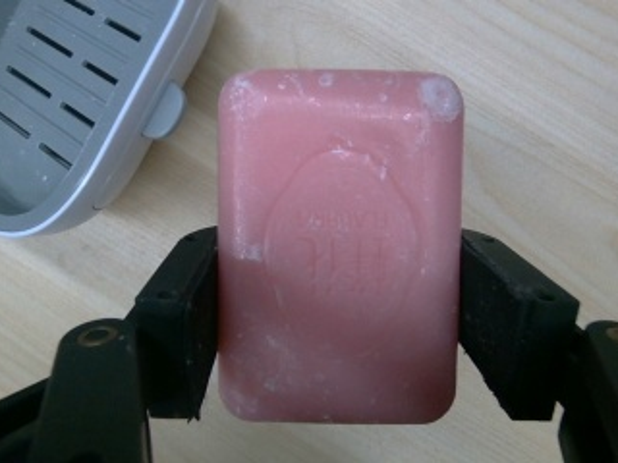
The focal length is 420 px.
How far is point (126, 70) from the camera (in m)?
0.14
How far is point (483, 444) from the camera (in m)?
0.18
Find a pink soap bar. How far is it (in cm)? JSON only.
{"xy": [340, 139], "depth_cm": 8.0}
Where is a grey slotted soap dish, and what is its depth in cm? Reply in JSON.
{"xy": [53, 99], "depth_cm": 14.9}
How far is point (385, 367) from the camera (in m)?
0.08
